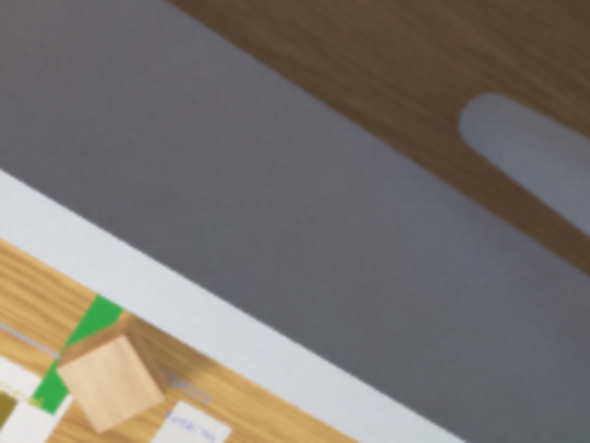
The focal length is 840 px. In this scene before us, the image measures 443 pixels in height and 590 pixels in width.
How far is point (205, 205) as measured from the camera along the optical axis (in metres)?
0.375

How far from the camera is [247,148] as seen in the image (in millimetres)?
562

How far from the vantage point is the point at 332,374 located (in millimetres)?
298

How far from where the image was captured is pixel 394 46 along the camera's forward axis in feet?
4.103
